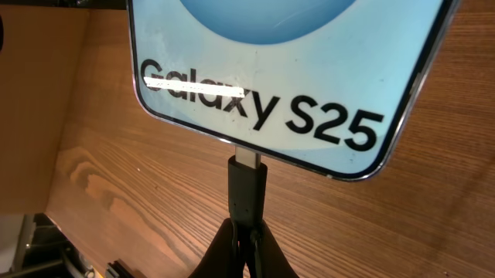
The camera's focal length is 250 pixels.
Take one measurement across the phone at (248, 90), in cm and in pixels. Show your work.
Real span ≈ 7.1 cm
Edges: (135, 90), (419, 90)
Span in the image = 419 - 135 = 284 px
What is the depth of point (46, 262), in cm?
208.9
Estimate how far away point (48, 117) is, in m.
0.704
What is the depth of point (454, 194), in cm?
23.8
